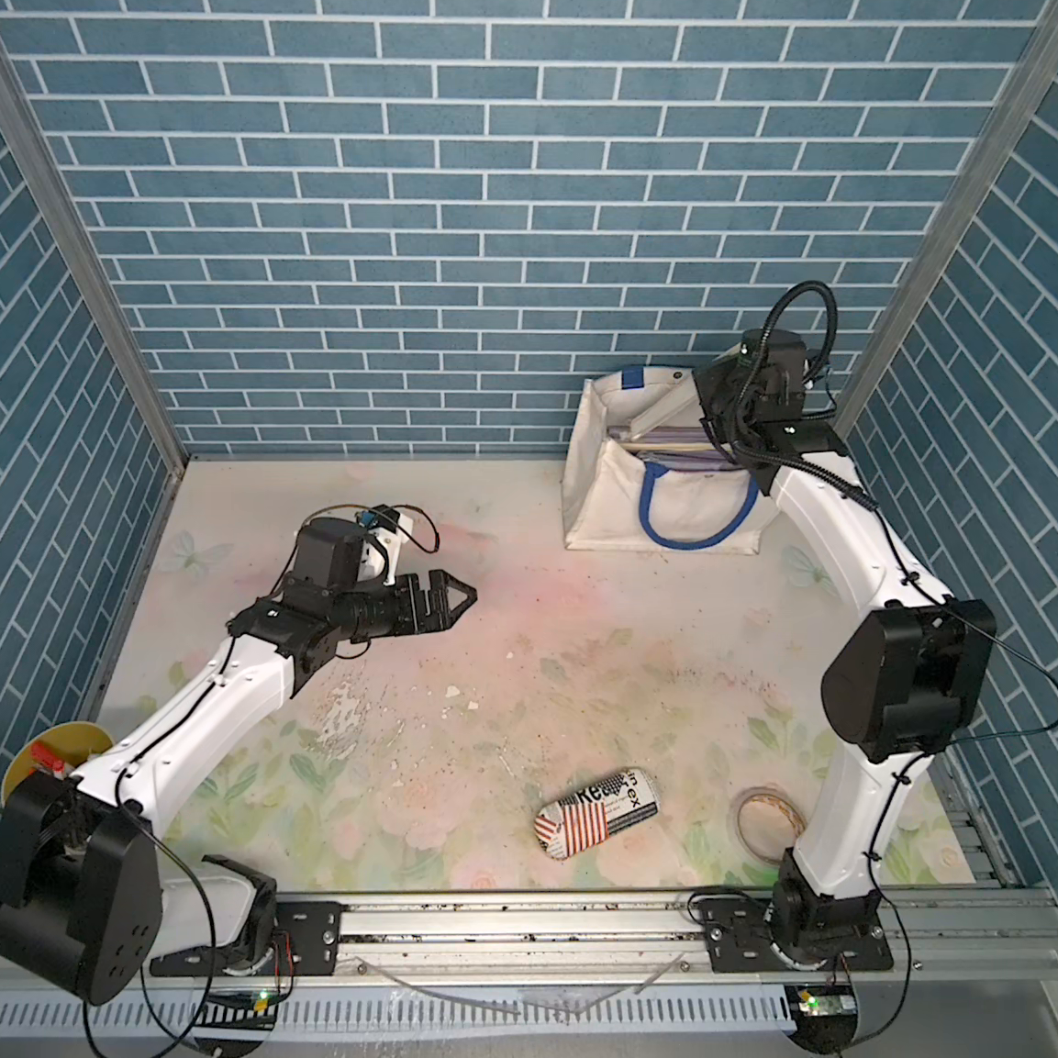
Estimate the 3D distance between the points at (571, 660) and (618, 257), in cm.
58.6
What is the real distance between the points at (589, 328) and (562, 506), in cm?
29.8
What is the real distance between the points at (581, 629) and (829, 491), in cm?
47.6
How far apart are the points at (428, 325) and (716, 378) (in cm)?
45.9
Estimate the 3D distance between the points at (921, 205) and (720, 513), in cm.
49.2
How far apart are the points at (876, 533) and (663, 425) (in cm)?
36.8
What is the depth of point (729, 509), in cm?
100.0
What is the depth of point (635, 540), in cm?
109.6
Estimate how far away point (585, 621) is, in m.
1.026
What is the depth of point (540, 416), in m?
1.193
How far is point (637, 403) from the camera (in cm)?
107.5
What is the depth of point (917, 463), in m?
1.009
